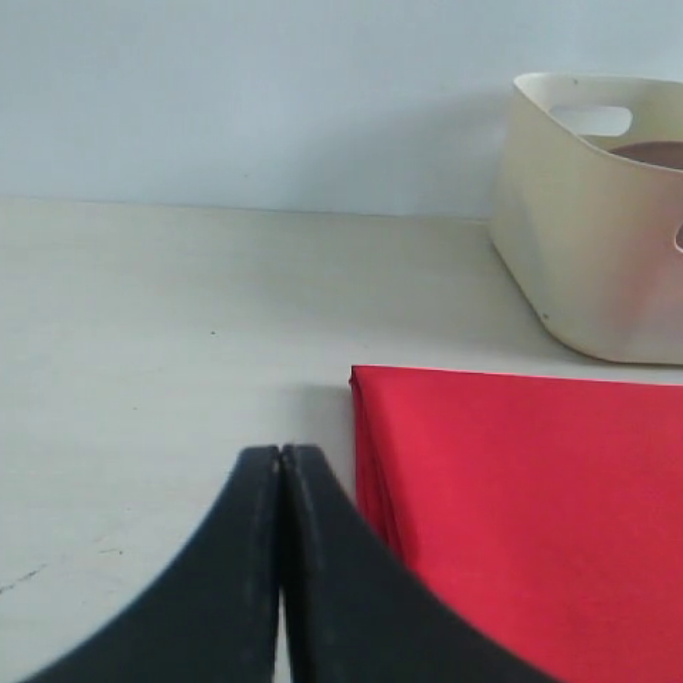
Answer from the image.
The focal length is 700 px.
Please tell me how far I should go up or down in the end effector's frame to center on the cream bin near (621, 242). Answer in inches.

down 1.7 in

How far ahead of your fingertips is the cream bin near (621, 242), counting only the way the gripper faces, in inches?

12.7 in

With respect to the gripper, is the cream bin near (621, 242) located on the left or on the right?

right

